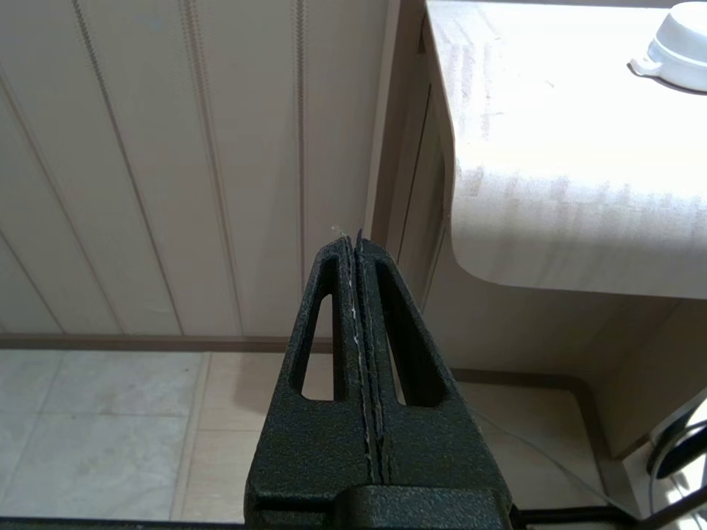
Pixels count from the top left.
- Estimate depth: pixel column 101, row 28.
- 0.517 m.
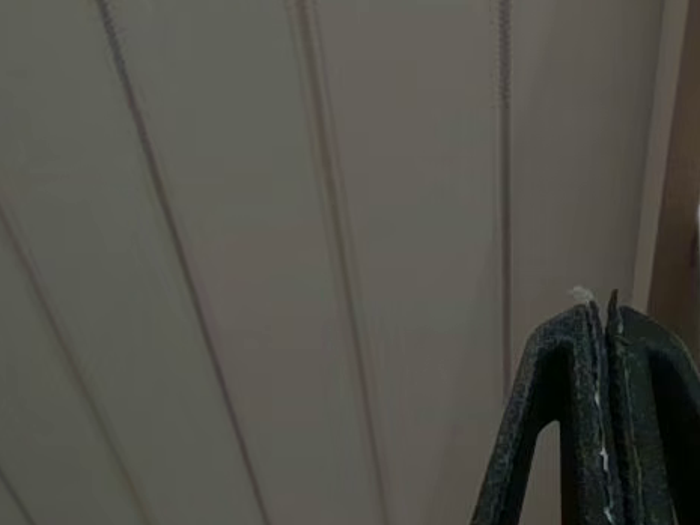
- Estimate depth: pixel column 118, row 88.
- 0.683 m.
